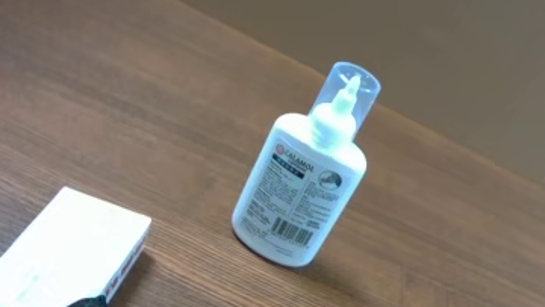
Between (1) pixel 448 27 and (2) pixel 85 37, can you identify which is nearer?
(2) pixel 85 37

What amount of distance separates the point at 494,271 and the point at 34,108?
1.295 feet

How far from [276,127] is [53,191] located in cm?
14.1

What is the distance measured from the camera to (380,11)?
56.3cm

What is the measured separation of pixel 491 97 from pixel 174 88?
1.213 feet

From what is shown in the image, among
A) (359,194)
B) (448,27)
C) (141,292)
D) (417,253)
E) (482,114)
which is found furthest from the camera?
(482,114)

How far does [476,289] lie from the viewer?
0.391 metres

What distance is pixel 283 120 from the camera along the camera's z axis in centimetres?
30.8

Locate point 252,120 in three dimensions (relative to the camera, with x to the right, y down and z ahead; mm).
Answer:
(-17, -31, 472)

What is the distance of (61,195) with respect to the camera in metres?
0.290

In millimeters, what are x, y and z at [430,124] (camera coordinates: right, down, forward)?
(204, -37, 610)

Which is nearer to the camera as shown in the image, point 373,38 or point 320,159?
point 320,159

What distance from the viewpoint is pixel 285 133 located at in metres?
0.301

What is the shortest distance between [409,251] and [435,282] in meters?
0.033

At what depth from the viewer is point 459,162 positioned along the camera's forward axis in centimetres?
56.9

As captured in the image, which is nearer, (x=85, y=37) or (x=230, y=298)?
(x=230, y=298)

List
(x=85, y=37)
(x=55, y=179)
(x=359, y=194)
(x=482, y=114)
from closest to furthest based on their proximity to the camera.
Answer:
1. (x=55, y=179)
2. (x=359, y=194)
3. (x=85, y=37)
4. (x=482, y=114)

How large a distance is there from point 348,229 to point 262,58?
27.3 cm

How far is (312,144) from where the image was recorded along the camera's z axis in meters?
0.293

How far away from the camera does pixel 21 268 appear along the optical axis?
0.243 meters

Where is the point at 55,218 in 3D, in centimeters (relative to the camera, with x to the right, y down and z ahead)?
(-11.1, 3.4, 27.5)

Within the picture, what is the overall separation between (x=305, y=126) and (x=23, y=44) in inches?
10.59

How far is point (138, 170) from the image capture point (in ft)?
1.198
